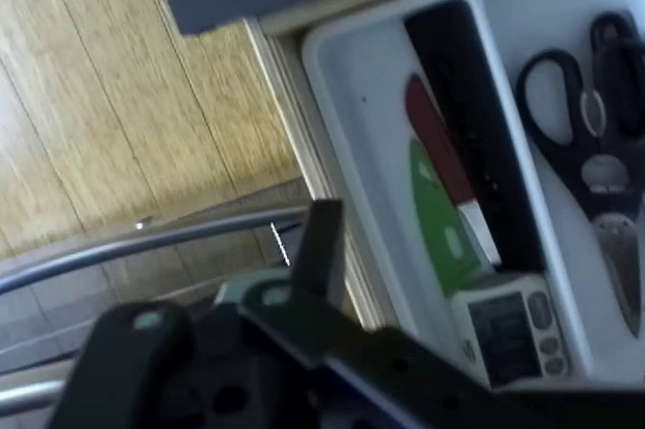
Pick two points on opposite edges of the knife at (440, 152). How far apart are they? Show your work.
True size ≈ 13.0 cm
Endpoints: (408, 84), (496, 267)
Size in the image = √((496 − 408)² + (267 − 84)²) = 203 px
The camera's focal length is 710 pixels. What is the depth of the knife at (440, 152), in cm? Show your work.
Depth = focal length × true size / size in the image = 710 × 13.0 / 203 = 45.5 cm
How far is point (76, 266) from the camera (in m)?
0.782
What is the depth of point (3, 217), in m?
1.289
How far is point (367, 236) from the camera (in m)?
0.402
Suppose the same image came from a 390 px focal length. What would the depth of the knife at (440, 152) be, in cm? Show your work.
Depth = focal length × true size / size in the image = 390 × 13.0 / 203 = 25.0 cm
